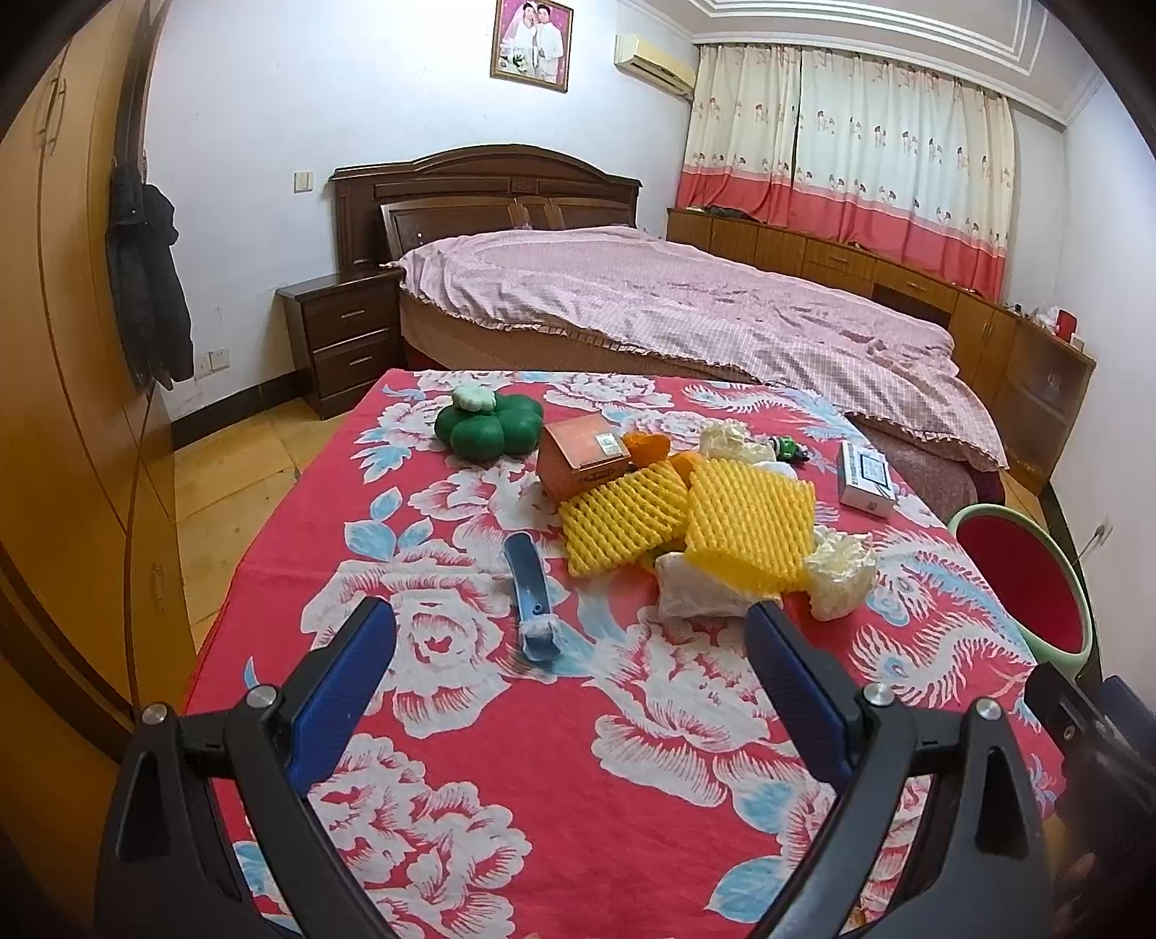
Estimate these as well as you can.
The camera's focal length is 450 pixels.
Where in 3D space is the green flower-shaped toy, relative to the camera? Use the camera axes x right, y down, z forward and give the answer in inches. (-2.8, -1.6, 13.7)
